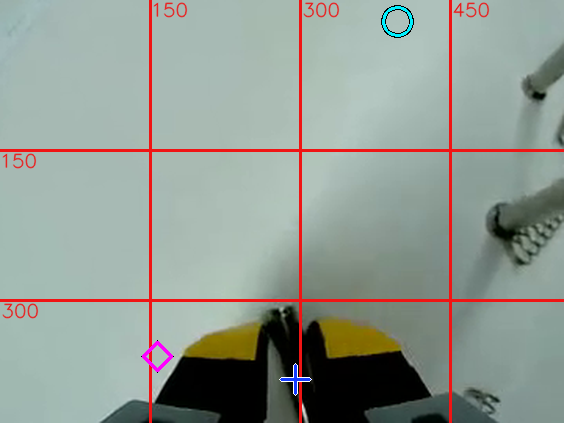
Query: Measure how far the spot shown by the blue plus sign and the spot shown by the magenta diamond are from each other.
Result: about 59 mm
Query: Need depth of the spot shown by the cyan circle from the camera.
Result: about 151 mm
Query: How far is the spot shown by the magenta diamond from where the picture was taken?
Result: about 128 mm
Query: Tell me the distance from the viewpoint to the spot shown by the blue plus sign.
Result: about 121 mm
